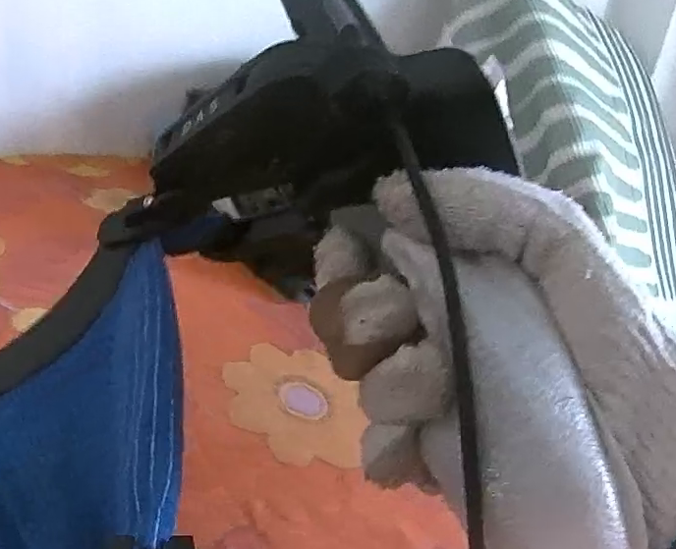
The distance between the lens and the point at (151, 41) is 54.9 cm.
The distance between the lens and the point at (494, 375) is 14.9 cm.
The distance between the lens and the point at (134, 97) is 56.8 cm.
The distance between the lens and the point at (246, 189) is 21.5 cm.
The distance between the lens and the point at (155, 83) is 57.6 cm.
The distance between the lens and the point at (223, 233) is 26.1 cm.
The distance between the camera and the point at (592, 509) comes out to 12.8 cm.
